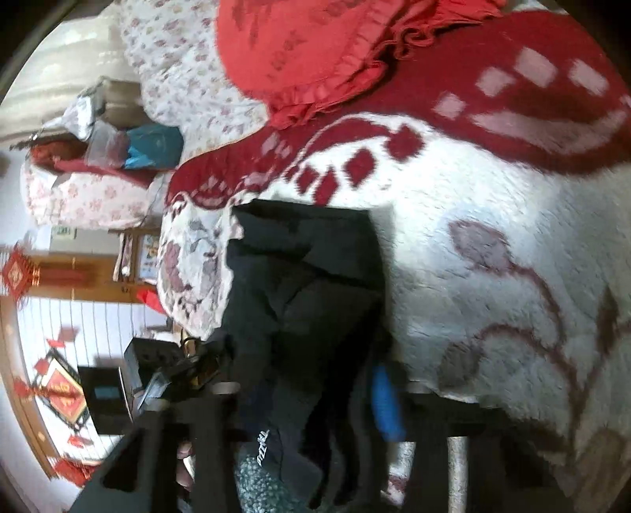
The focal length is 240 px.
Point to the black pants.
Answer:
(308, 284)

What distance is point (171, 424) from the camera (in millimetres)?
58

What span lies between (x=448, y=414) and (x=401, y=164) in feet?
0.373

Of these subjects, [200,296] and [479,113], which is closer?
[479,113]

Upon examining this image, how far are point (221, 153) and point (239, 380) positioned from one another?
48.1 centimetres

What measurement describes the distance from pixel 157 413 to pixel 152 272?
157.6cm

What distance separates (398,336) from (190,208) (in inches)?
19.80

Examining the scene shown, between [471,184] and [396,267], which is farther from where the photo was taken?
[396,267]

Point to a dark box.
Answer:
(106,394)

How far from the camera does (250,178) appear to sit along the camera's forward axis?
270 millimetres

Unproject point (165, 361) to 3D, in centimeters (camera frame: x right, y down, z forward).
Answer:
(-18.7, 10.1, 24.5)

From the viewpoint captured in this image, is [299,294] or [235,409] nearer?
[235,409]

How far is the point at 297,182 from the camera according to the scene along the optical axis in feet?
0.617

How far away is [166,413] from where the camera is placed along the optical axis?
62 mm

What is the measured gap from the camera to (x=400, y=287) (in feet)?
0.359

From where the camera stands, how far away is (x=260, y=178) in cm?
25.1

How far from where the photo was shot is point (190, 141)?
567 mm

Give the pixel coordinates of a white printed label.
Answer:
[262, 438]

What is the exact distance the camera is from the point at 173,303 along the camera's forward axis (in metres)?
0.511

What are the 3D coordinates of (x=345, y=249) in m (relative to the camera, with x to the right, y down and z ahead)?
(0.015, -0.016, 0.133)
